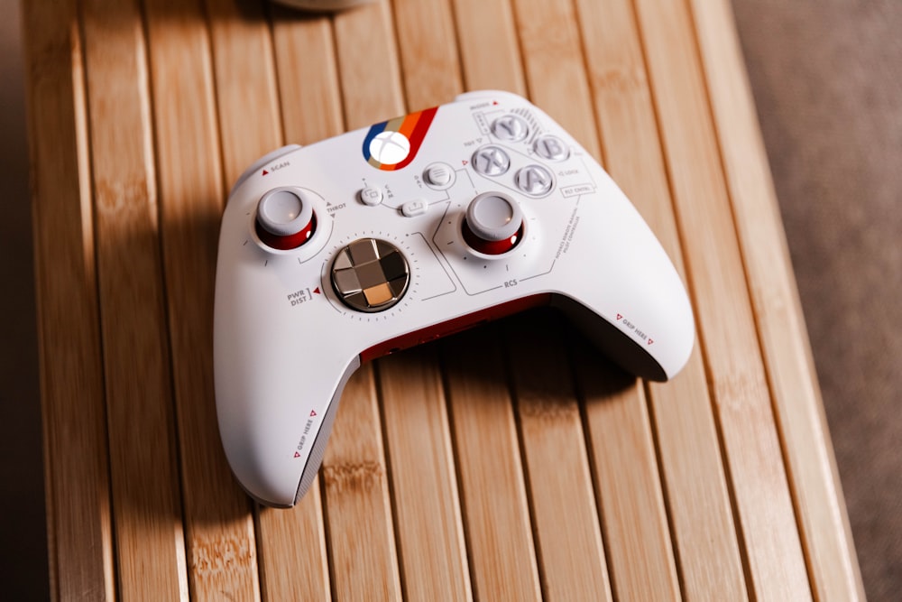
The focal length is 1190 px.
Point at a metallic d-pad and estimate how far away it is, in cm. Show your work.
Position in the image: (370, 275)
Endpoints: (332, 274), (409, 276)
Size in the image = √((409 − 332)² + (276 − 274)²) = 77 px
Real size ≈ 2.4 cm
Distance from the camera = focal length × real size ÷ size in the image = 1190 × 2.4 ÷ 77 = 37.1 cm
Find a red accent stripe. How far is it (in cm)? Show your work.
Position in the image: (454, 325)
Endpoints: (360, 356), (549, 294)
Size in the image = √((549 − 360)² + (356 − 294)²) = 199 px
Real size ≈ 6.3 cm
Distance from the camera = focal length × real size ÷ size in the image = 1190 × 6.3 ÷ 199 = 37.7 cm
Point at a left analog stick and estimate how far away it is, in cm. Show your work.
Position in the image: (285, 218)
Endpoints: (282, 250), (287, 188)
Size in the image = √((287 − 282)² + (250 − 188)²) = 62 px
Real size ≈ 1.9 cm
Distance from the camera = focal length × real size ÷ size in the image = 1190 × 1.9 ÷ 62 = 36.5 cm
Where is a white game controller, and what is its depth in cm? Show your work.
Position in the image: (419, 268)
Endpoints: (214, 329), (625, 199)
Size in the image = √((625 − 214)² + (329 − 199)²) = 431 px
Real size ≈ 13.6 cm
Distance from the camera = focal length × real size ÷ size in the image = 1190 × 13.6 ÷ 431 = 37.5 cm
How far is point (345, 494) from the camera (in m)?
0.390
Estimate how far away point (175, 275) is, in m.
0.402
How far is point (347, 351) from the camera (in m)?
0.365
